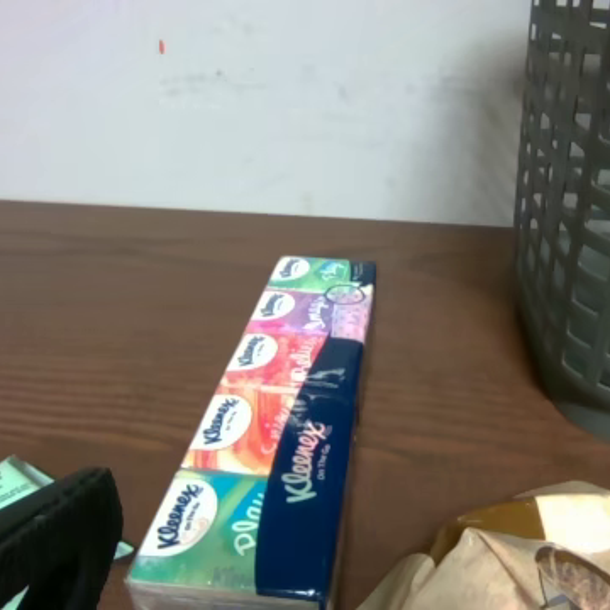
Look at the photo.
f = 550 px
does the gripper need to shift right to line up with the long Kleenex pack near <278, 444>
No.
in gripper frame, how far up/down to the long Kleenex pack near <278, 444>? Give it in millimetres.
Down by 96 millimetres.
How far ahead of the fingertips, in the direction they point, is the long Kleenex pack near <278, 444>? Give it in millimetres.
128 millimetres.
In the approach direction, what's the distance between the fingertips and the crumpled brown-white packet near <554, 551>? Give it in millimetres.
84 millimetres.
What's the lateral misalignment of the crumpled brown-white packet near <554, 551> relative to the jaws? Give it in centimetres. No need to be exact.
Right by 7 centimetres.
